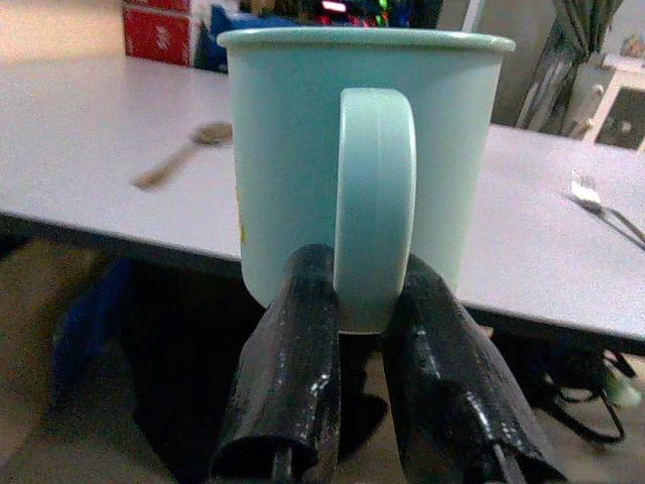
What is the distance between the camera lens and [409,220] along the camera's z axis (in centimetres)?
7.3

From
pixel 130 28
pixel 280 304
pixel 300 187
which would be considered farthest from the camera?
pixel 130 28

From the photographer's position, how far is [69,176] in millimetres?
287

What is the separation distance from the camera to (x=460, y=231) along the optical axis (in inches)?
4.69

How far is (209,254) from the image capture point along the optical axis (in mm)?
234

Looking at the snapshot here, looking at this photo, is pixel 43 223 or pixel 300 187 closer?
pixel 300 187

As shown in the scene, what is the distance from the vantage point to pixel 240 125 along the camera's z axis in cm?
11.3

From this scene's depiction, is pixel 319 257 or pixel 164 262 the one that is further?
pixel 164 262

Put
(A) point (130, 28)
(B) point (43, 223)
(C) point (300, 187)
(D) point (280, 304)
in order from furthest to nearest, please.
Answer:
(A) point (130, 28), (B) point (43, 223), (C) point (300, 187), (D) point (280, 304)

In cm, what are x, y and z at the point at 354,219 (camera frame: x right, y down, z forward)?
(0.5, -0.3, 7.1)

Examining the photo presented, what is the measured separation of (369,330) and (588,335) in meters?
0.226

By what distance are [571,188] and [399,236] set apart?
1.655ft

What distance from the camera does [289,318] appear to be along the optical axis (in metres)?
0.065

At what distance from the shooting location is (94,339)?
82.0 cm

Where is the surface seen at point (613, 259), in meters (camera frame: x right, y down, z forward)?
(0.239, 0.017, 0.332)

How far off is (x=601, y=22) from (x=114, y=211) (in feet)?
6.323

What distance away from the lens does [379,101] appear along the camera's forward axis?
0.256 ft

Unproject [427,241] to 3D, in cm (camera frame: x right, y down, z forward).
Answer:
(2.8, 0.1, 10.9)

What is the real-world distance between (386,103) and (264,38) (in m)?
0.036

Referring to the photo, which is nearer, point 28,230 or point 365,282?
point 365,282

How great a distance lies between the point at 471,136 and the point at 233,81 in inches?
2.60

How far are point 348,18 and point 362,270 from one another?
1299 millimetres

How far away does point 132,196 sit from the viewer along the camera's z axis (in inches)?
10.96
